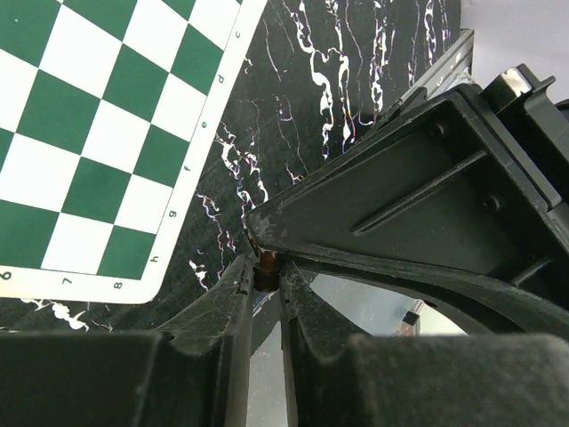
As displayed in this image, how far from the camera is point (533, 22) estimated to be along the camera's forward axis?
607 mm

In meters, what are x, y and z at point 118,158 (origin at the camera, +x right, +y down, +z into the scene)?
(-0.109, -0.036, 0.249)

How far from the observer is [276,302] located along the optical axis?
44.1 centimetres

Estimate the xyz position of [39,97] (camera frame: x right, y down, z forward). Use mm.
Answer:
(-134, -64, 205)

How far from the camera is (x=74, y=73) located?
21.5 cm

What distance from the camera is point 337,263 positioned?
0.422ft

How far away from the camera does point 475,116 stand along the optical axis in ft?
0.42

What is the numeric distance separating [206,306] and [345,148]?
402mm

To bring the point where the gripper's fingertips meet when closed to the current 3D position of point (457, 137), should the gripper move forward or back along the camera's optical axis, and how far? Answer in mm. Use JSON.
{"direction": "back", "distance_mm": 18}

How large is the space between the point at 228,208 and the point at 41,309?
0.535 ft

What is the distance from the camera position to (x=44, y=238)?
22.7 cm

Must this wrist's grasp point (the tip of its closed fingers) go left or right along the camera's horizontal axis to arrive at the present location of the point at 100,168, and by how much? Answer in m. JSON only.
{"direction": "left", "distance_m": 0.111}

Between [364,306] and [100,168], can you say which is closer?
[100,168]

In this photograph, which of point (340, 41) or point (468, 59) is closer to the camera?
point (340, 41)

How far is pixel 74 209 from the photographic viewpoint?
236 mm

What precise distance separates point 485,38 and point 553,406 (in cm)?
77.6

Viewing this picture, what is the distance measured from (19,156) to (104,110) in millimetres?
55

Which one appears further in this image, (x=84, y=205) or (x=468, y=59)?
(x=468, y=59)

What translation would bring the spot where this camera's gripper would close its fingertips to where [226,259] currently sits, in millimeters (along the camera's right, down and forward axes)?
(-47, 24, 210)

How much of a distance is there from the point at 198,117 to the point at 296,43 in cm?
12.9

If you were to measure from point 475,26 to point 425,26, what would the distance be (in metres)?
0.18

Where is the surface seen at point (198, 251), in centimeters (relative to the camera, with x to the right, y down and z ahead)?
(-7.4, 3.3, 32.9)

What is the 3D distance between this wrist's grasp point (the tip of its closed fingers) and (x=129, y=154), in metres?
0.15

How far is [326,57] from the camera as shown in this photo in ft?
1.29

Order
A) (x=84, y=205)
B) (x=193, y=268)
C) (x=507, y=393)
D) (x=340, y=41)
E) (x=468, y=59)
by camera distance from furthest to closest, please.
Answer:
(x=468, y=59) → (x=340, y=41) → (x=193, y=268) → (x=84, y=205) → (x=507, y=393)

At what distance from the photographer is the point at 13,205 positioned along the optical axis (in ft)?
0.69

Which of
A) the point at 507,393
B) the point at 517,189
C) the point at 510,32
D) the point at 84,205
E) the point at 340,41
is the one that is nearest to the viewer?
the point at 507,393
